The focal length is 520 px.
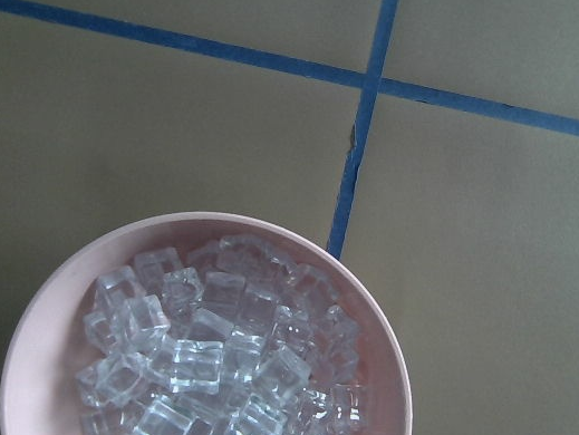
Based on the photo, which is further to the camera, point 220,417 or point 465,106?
point 465,106

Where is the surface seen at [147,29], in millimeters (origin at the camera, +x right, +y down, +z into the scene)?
(-92, -122, 344)

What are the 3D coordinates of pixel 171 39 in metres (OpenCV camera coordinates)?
(-0.076, -0.115, 0.343)

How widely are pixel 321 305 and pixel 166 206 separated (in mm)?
126

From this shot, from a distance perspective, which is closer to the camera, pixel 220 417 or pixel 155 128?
pixel 220 417

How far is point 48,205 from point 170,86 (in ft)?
0.37

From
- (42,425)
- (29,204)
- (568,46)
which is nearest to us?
(42,425)

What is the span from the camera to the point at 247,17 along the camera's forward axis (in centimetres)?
34.0

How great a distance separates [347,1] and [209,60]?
0.10 m

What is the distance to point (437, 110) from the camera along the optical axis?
335 millimetres

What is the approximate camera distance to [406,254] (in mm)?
339

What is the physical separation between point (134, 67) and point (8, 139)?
0.317 ft

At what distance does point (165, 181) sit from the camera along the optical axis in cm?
34.6

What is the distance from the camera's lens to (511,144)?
0.33 metres

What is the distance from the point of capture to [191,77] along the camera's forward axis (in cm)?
34.3

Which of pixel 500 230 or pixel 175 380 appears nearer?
pixel 175 380

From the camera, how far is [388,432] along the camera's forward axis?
0.870ft

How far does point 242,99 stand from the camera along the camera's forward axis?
34.2cm

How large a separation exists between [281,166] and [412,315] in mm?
132

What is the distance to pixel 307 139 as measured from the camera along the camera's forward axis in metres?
0.34

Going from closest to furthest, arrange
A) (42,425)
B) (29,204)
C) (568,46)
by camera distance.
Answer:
(42,425), (568,46), (29,204)

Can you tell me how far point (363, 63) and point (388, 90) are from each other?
0.03 meters

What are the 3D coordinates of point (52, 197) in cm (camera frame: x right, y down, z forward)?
(-15.7, -1.3, 35.1)
